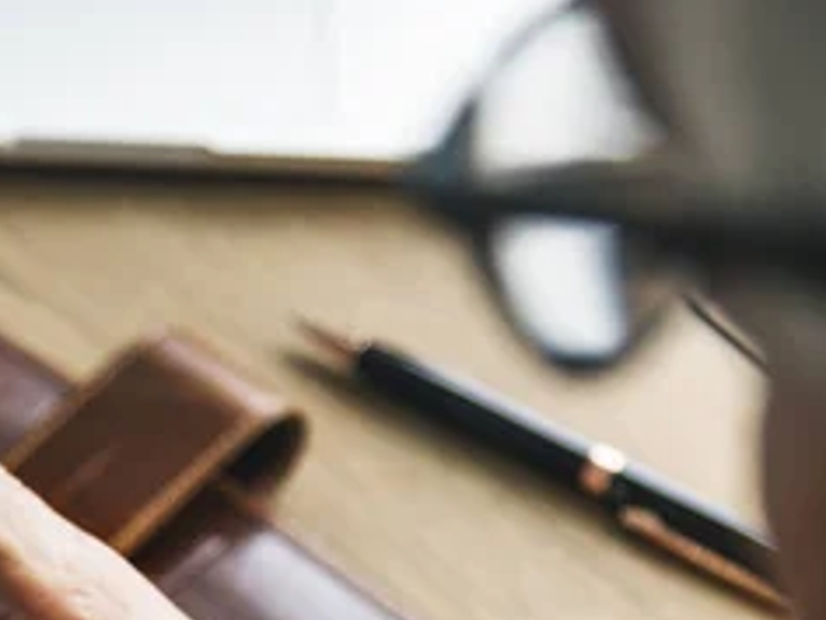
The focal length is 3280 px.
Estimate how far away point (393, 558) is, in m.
0.727
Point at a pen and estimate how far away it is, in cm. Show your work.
Pixel: (572, 467)
Opposite edges: (302, 320), (785, 600)
Apparent size = √((785 − 302)² + (600 − 320)²) = 558 px
Real size ≈ 12.5 cm
Distance from the camera = focal length × real size ÷ apparent size = 3280 × 12.5 ÷ 558 = 73.5 cm
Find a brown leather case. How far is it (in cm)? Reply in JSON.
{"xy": [159, 488], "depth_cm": 68.9}
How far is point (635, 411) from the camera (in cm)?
76.0
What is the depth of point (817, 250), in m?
0.417
